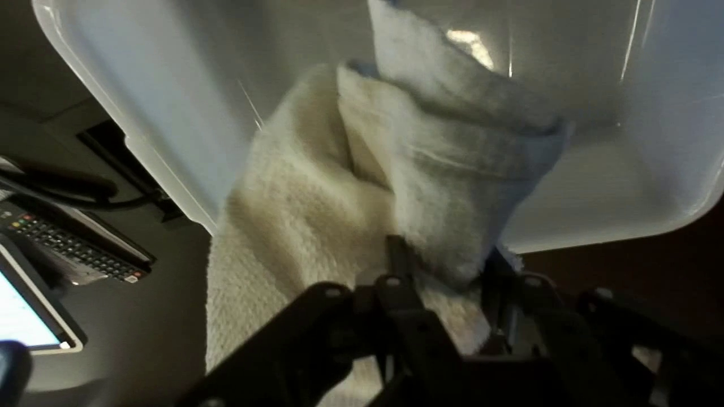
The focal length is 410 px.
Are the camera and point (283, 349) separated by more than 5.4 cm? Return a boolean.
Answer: True
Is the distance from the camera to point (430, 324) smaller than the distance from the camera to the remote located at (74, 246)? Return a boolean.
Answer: True
